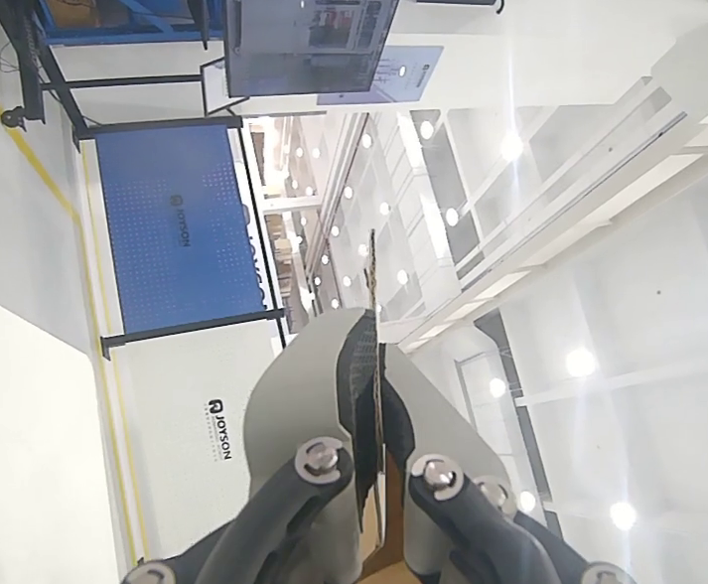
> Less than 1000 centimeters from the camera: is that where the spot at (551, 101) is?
yes
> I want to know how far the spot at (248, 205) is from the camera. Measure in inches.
roughly 140 inches
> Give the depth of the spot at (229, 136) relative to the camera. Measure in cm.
roughly 374 centimeters
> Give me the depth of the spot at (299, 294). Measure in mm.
roughly 6699 millimeters
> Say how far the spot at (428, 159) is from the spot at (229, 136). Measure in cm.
roughly 269 centimeters
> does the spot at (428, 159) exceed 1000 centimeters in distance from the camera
no
